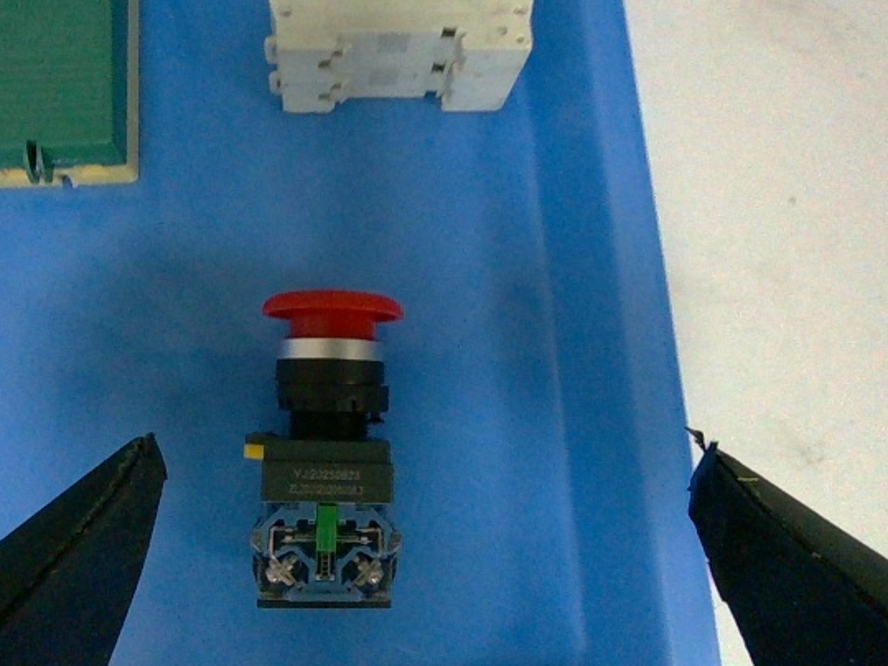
Is the straight-line distance between the gripper's fingertips and the white block located at (396, 5) at most 8 in? (yes/no)
Answer: Yes.
Left or right: which way does the green-topped block located at (42, 42) travel to reach the white block located at (396, 5) in this shot?
Answer: Right.
In which vertical direction within the image would the gripper move away from the green-topped block located at (42, 42)?
Answer: Down.
